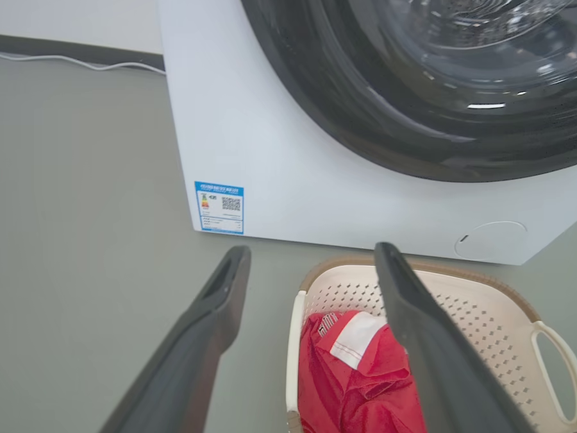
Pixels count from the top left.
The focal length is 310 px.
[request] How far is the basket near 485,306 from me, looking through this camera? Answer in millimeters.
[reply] 393 mm.
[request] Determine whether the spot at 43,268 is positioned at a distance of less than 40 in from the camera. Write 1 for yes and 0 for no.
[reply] 1
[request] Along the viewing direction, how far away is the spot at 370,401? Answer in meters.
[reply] 0.341 m.
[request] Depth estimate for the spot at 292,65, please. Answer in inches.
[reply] 12.4 in.
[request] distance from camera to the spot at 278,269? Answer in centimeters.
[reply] 54.3 cm.
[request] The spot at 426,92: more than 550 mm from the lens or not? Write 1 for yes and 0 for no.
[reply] 0
